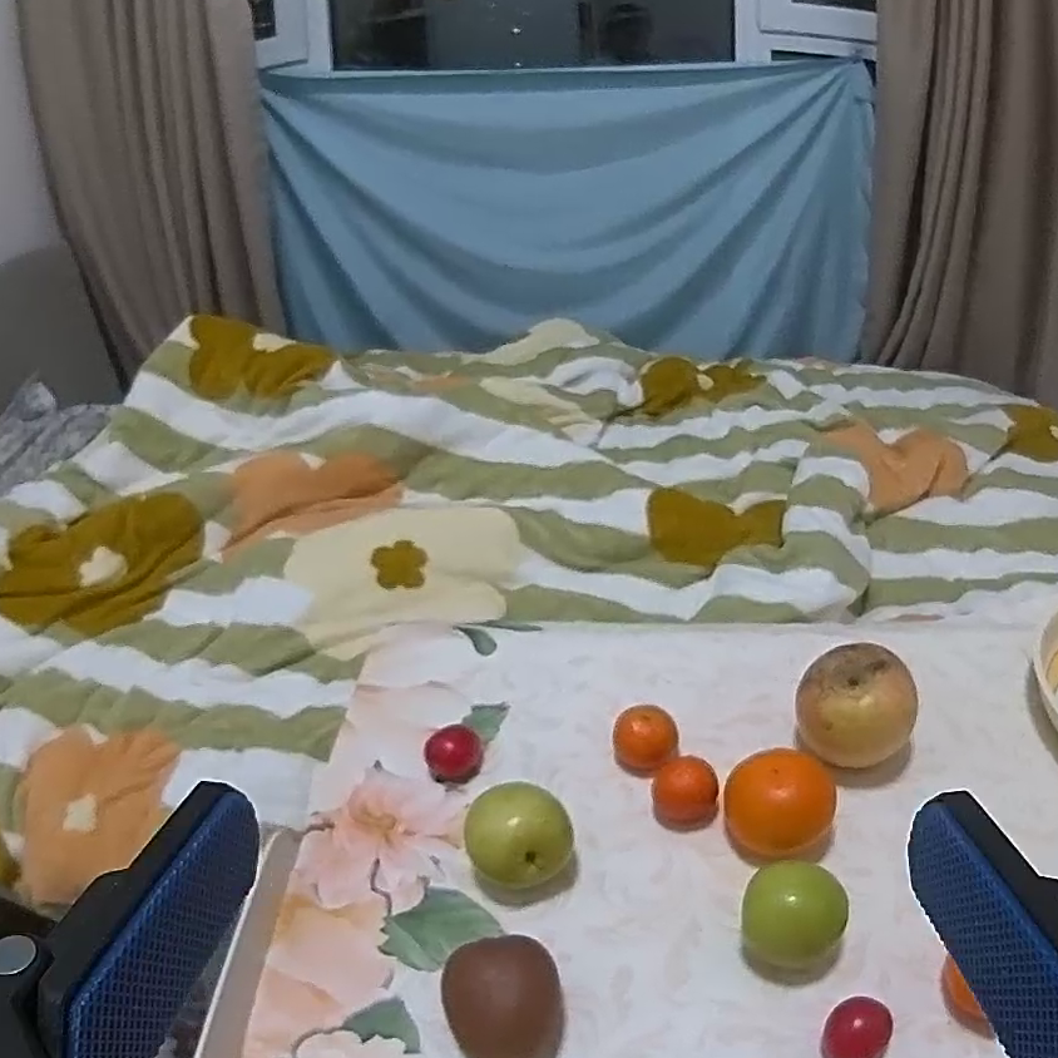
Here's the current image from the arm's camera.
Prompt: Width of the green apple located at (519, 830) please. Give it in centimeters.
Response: Somewhere near 5.3cm.

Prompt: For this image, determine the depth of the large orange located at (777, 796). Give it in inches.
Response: It's about 14.4in away.

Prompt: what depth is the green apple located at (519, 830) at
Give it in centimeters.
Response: Around 35.6cm.

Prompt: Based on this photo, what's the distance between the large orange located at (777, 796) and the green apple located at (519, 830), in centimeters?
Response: It comes to 12.8cm.

